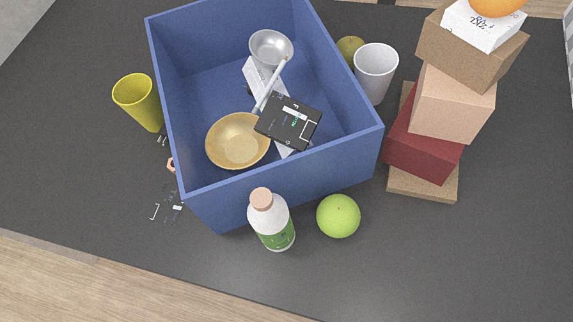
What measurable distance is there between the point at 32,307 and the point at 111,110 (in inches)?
40.82

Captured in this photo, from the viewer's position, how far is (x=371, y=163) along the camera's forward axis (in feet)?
1.877

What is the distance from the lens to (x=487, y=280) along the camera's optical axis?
52.9 cm

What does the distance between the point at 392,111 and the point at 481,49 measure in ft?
0.957

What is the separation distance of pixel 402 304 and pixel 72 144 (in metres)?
0.729

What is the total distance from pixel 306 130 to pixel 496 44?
275 millimetres

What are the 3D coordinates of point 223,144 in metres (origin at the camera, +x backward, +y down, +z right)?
(-0.689, -0.033, -0.127)

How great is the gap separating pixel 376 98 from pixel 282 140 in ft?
0.803

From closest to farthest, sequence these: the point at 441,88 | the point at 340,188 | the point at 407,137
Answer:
the point at 441,88 < the point at 407,137 < the point at 340,188

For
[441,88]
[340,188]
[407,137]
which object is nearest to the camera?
[441,88]

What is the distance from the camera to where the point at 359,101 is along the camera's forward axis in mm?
530

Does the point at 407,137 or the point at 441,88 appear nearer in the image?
the point at 441,88

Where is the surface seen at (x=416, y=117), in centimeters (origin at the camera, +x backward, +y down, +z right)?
(-50.9, -6.4, 19.3)

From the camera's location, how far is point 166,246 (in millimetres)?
611

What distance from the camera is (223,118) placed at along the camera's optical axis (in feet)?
2.238

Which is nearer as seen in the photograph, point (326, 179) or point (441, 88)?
point (441, 88)

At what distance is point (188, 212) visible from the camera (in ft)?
2.093

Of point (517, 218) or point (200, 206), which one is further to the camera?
point (517, 218)

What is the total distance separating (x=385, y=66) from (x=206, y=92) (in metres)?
0.387

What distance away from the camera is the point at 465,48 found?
42.5 centimetres

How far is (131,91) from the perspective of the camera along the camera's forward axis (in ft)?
2.266

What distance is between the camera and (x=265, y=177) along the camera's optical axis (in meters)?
0.487

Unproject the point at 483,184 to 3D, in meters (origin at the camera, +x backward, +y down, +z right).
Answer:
(-0.601, 0.041, 0.347)
